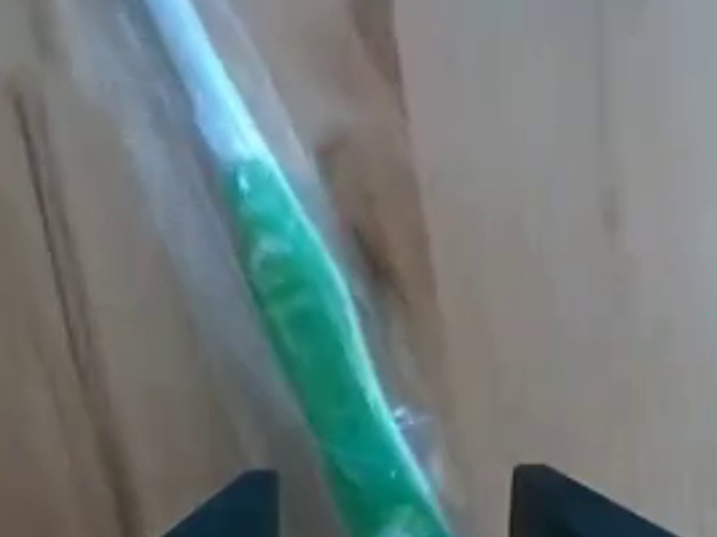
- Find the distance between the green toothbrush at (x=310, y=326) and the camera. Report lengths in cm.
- Approx. 11.1 cm
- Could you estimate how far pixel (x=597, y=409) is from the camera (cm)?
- Approx. 11.1 cm
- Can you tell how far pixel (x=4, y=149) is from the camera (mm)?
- Approx. 114 mm
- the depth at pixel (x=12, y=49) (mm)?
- Approx. 114 mm
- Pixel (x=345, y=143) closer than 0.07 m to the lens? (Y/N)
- N
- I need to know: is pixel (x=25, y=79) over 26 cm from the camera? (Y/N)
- N
